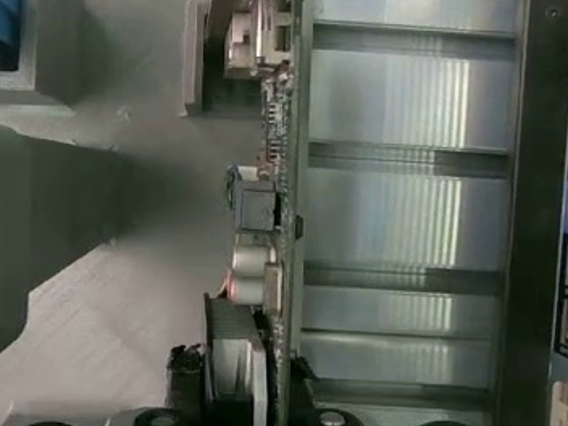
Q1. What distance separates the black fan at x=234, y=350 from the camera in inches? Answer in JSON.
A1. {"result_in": 5.1}

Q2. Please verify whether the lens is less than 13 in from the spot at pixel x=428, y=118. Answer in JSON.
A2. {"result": true}

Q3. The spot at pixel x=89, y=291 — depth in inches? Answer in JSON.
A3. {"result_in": 8.1}

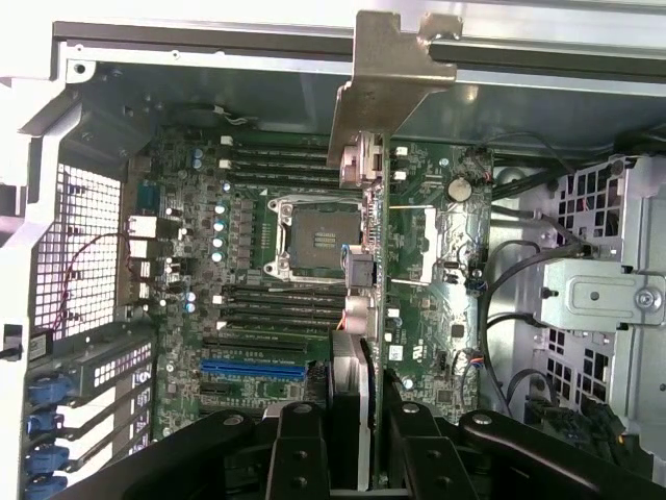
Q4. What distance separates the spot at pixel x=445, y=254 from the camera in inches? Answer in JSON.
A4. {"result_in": 13.9}

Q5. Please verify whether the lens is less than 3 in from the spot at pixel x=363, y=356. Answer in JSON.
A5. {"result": false}

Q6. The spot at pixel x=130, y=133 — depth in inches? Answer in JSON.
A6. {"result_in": 11.2}

